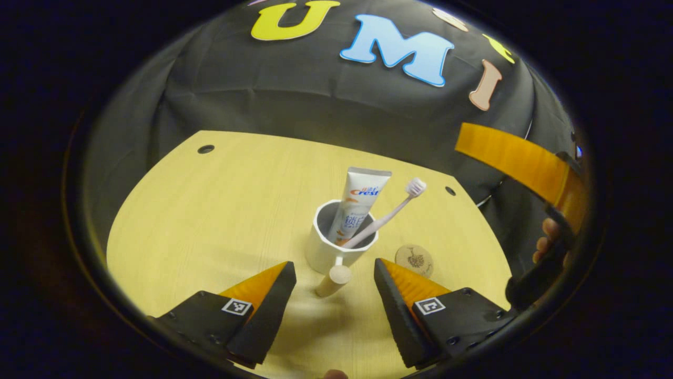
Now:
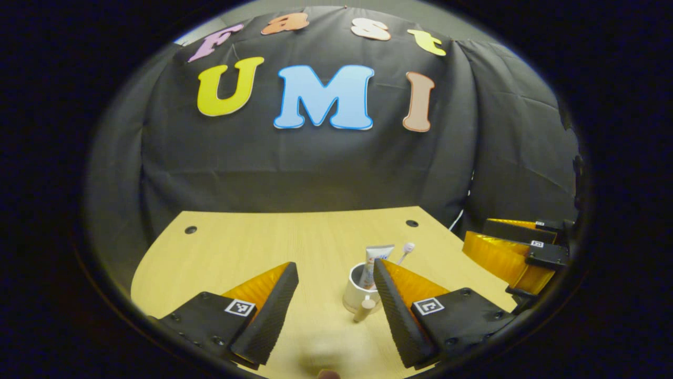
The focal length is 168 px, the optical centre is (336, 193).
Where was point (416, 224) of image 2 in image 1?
[454, 193]
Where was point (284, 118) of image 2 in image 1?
[353, 51]
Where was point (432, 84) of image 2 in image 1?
[500, 77]
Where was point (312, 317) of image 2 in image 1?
[358, 274]
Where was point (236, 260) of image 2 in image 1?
[262, 187]
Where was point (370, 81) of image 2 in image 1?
[449, 51]
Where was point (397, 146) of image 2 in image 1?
[457, 112]
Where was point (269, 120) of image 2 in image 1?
[335, 50]
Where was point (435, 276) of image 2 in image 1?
[469, 249]
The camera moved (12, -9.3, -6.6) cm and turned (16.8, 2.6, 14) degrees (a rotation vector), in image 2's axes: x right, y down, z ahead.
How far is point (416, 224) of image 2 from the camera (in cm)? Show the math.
Match in image 1: (454, 193)
Lens distortion: too large to triangulate
Depth ≈ 65.7 cm
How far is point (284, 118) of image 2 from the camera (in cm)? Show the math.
Match in image 1: (353, 51)
Lens distortion: too large to triangulate
Depth ≈ 54.4 cm
